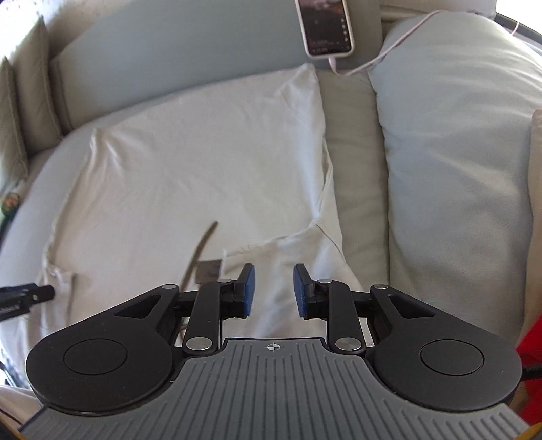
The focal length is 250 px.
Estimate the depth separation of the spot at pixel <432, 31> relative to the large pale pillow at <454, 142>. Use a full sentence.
In this image, the spot at pixel <432, 31> is behind the large pale pillow at <454, 142> by roughly 7 cm.

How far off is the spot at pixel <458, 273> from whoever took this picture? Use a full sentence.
Judging by eye, the spot at pixel <458, 273> is 14 cm from the camera.

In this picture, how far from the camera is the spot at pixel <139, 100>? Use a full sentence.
The camera sees the spot at pixel <139, 100> at a depth of 47 cm.

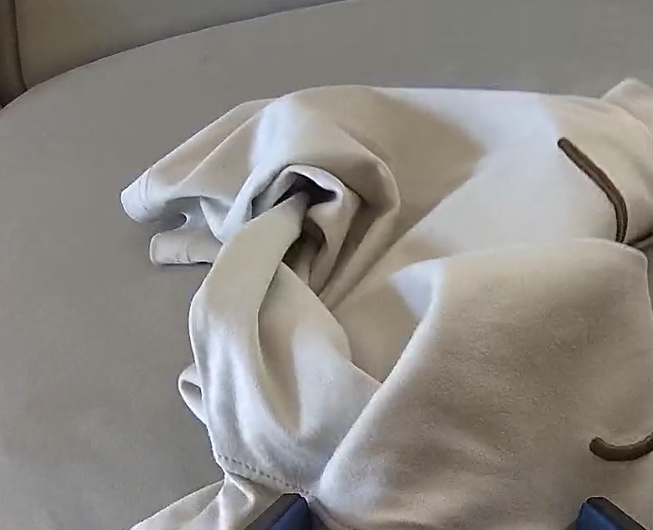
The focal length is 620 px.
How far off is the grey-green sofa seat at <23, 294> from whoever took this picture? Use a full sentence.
Judging by eye, the grey-green sofa seat at <23, 294> is 30 cm from the camera.

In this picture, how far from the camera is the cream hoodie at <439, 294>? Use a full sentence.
The camera sees the cream hoodie at <439, 294> at a depth of 13 cm.

